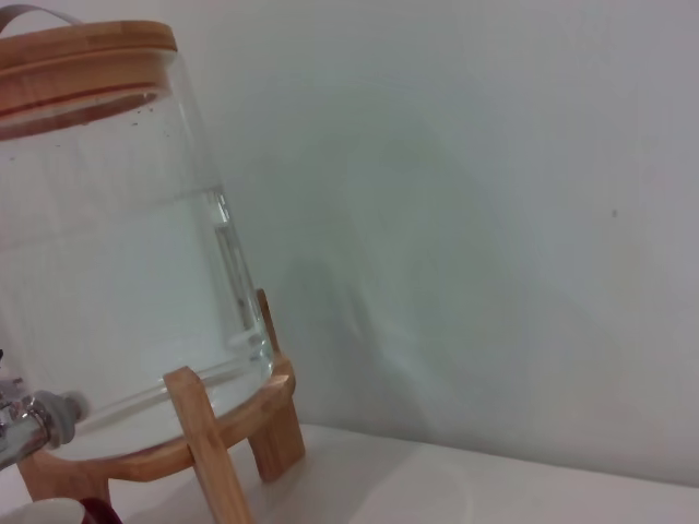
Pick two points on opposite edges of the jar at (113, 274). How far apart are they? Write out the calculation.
Actual size ≈ 22.0 cm
Edge pixels: (42, 31), (163, 441)
Apparent size = √((163 - 42)² + (441 - 31)²) = 427 px
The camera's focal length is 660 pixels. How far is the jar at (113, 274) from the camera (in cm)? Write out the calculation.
Depth = focal length × actual size / apparent size = 660 × 22.0 / 427 = 34.0 cm
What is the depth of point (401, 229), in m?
0.458
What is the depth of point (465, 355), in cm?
46.0
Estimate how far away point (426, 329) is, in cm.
47.4
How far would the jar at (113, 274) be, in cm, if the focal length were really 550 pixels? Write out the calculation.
Depth = focal length × actual size / apparent size = 550 × 22.0 / 427 = 28.3 cm
